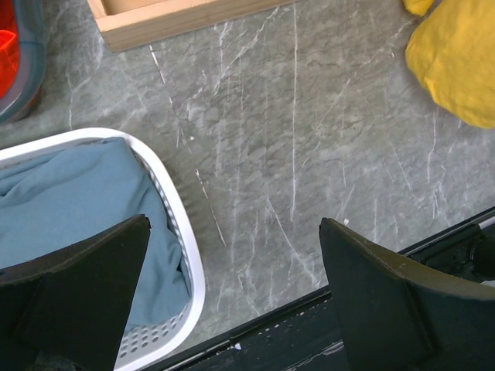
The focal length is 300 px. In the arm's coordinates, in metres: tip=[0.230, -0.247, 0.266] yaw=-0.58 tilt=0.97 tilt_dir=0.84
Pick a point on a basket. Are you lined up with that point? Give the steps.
Basket: at (147, 344)
Going straight down, the gripper lands at: (201, 215)
Gap right in the image ≈ -0.058 m
Gap up in the image ≈ -0.135 m
Image right, in the arm's axes = (cos(yaw), sin(yaw)) = (cos(-0.58), sin(-0.58)) = (0.836, -0.548)
Image up, in the arm's axes = (-sin(yaw), cos(yaw)) = (0.548, 0.836)
Move = gap right × image right + gap up × image up = -0.058 × (0.836, -0.548) + (-0.135) × (0.548, 0.836) = (-0.122, -0.081) m
Goal = tip + move = (0.230, -0.247) + (-0.122, -0.081) = (0.108, -0.328) m
Length of the move = √((-0.122)² + (-0.081)²) = 0.146 m
Lined up (within 0.02 m)? 0.146 ≥ 0.02, so no
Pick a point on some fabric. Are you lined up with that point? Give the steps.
Fabric: at (451, 48)
Going straight down, the gripper lands at: (201, 215)
Gap right in the image ≈ 0.278 m
Gap up in the image ≈ 0.200 m
Image right, in the arm's axes = (cos(yaw), sin(yaw)) = (cos(-0.58), sin(-0.58)) = (0.836, -0.548)
Image up, in the arm's axes = (-sin(yaw), cos(yaw)) = (0.548, 0.836)
Move = gap right × image right + gap up × image up = 0.278 × (0.836, -0.548) + 0.200 × (0.548, 0.836) = (0.342, 0.015) m
Goal = tip + move = (0.230, -0.247) + (0.342, 0.015) = (0.572, -0.232) m
Length of the move = √(0.342² + 0.015²) = 0.342 m
Lined up (within 0.02 m)? 0.342 ≥ 0.02, so no
